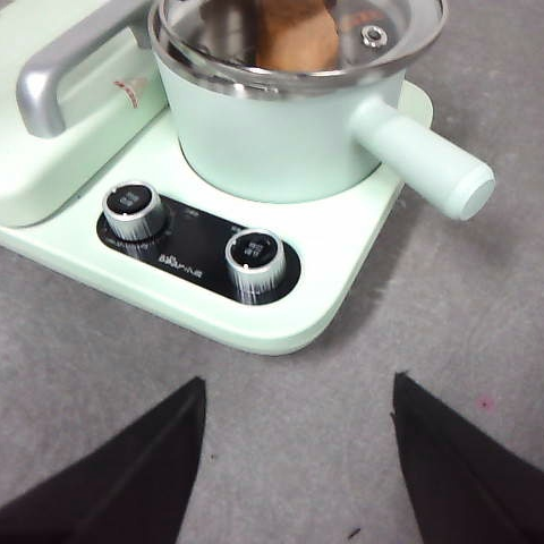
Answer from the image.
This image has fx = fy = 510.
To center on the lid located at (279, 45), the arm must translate left.
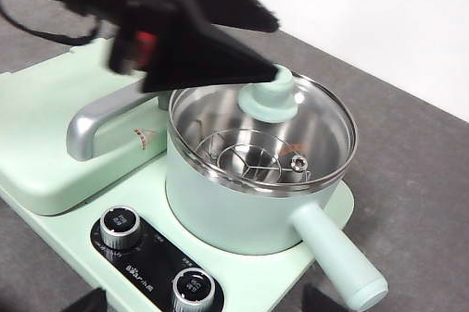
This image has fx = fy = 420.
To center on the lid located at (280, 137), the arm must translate right.
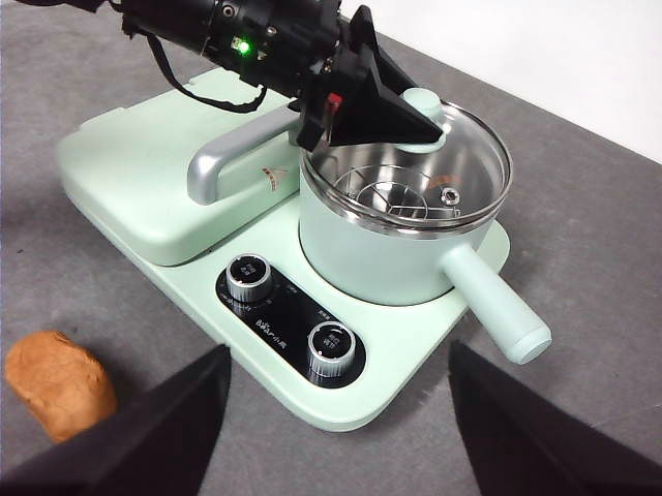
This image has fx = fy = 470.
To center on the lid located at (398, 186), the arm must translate right.
